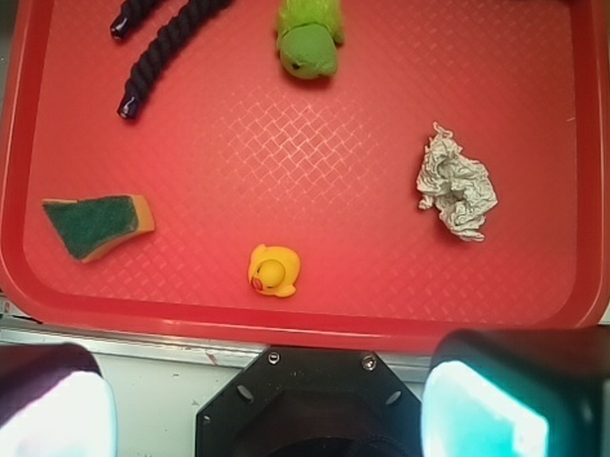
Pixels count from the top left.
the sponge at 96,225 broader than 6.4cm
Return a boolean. False
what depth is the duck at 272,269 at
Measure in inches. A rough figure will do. Around 10in
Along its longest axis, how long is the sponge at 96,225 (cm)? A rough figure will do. Around 6cm
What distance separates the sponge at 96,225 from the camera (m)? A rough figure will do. Around 0.26m
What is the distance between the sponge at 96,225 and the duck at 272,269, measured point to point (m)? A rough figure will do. Around 0.11m
